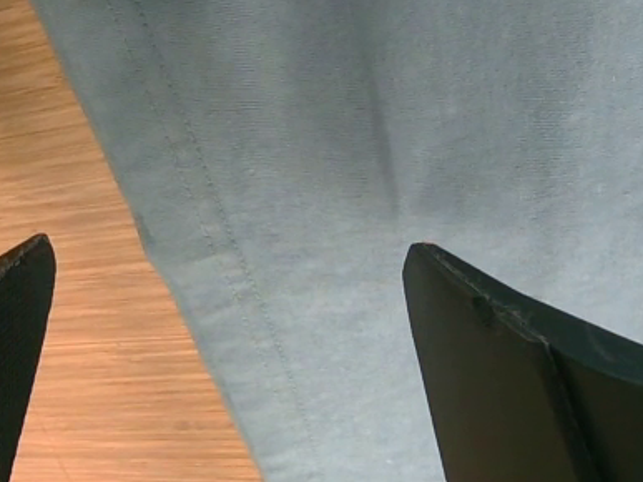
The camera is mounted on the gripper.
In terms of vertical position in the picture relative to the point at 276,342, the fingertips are further up.
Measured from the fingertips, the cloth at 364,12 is 6.1 centimetres away.
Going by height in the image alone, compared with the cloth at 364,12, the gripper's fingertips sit lower.
